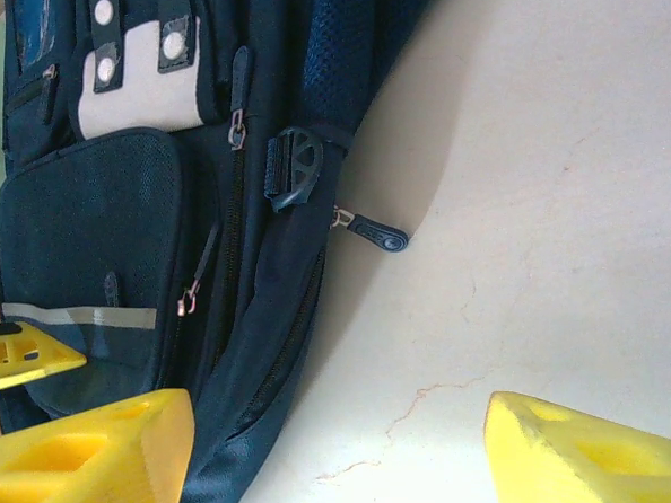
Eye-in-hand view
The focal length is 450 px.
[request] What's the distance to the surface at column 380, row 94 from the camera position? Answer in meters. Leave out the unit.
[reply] 0.229
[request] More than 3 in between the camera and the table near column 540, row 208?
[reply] yes
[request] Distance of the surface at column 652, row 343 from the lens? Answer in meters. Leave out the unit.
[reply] 0.159
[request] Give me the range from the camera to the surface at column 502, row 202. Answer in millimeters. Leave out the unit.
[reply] 191
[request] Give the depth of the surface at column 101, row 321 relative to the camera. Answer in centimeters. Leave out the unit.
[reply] 23.5
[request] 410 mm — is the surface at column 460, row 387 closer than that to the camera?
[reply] yes
